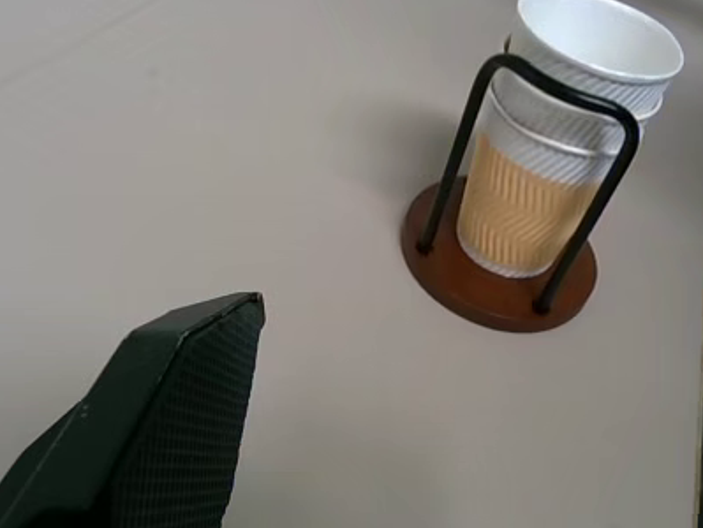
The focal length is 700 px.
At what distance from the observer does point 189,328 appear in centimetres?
8.1

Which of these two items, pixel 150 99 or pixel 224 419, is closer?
pixel 224 419

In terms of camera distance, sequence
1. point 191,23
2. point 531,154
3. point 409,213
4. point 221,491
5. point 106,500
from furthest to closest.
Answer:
point 191,23 → point 409,213 → point 531,154 → point 221,491 → point 106,500

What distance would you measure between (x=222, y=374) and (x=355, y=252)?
259mm

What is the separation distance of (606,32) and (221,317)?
0.268m

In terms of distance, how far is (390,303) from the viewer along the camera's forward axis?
0.328 meters

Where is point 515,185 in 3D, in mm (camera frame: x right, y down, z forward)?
(71, -34, 295)

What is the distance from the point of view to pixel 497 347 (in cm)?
31.9

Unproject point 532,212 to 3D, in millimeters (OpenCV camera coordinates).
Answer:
(80, -23, 300)

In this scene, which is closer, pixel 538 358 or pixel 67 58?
pixel 538 358

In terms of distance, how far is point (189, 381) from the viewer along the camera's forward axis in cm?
7.7

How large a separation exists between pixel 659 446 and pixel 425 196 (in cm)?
17.0

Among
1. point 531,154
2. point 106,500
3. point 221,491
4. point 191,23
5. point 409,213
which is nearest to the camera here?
point 106,500

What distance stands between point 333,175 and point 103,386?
31.6 cm

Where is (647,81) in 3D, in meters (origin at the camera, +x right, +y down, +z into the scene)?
(0.110, -0.068, 0.249)

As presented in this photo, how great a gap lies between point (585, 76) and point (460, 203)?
0.409 ft

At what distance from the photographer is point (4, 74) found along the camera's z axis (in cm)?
39.7

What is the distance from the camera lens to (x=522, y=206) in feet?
0.986

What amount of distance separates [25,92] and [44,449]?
1.221ft

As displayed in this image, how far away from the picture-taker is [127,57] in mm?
426

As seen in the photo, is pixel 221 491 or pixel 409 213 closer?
pixel 221 491

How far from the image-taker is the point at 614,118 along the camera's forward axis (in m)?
0.254

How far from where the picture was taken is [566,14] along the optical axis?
29.5cm
